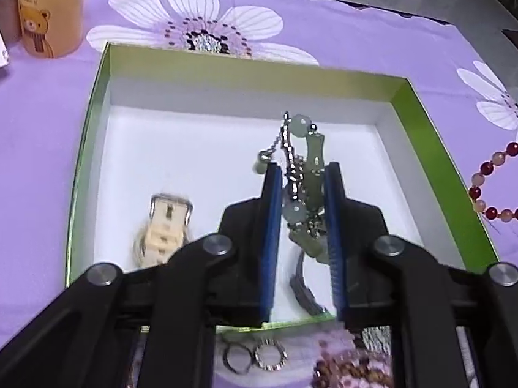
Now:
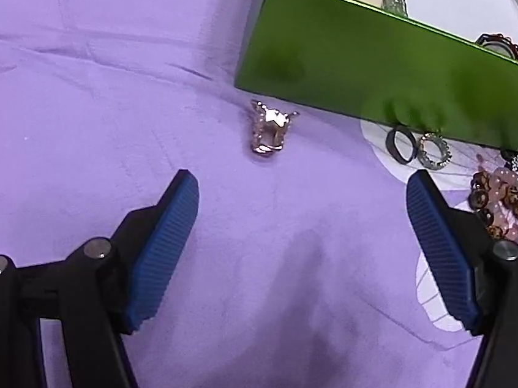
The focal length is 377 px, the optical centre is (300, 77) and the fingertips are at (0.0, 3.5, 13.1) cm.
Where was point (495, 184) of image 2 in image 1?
[338, 367]
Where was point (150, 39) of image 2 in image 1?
[22, 307]
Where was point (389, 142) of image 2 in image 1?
[225, 360]
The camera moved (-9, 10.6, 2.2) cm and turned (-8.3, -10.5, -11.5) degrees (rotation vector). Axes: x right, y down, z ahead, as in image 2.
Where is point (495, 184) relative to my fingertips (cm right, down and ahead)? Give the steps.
Same point in image 1: (338, 367)
Lens distortion: too large to triangulate
Depth by eye ≈ 19.4 cm
Right of the camera ≈ 11.5 cm
Down from the camera ≈ 6.3 cm
From the fingertips = (right, down, depth) - fingertips = (11.5, 6.3, 19.4) - (0.0, 3.5, 13.1) = (11.5, 2.8, 6.3) cm
Between the fingers? no
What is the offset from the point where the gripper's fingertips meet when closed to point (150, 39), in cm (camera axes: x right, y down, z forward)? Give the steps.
Same point in image 1: (22, 307)
Lens distortion: too large to triangulate
Depth by eye ≈ 18.3 cm
Right of the camera ≈ -7.8 cm
Down from the camera ≈ -2.0 cm
From the fingertips = (right, down, depth) - fingertips = (-7.8, -2.0, 18.3) - (0.0, 3.5, 13.1) = (-7.8, -5.5, 5.2) cm
Between the fingers? no
